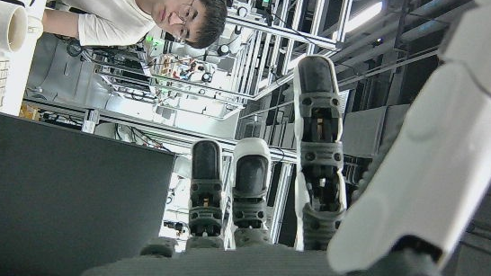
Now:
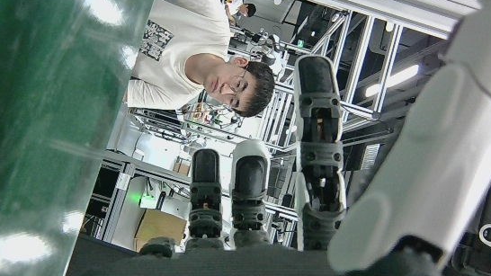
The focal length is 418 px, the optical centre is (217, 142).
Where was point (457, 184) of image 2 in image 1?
moved
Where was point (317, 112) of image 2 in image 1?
moved
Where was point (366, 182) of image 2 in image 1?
on the gripper
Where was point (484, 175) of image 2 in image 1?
on the gripper
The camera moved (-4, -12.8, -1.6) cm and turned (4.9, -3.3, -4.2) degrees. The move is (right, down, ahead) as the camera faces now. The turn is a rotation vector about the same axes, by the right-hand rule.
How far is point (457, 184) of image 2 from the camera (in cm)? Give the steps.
Match in image 1: it moved, so can't triangulate
Estimated depth ≈ 8.2 cm
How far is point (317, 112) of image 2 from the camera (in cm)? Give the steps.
Match in image 1: it moved, so can't triangulate
Estimated depth ≈ 18.6 cm
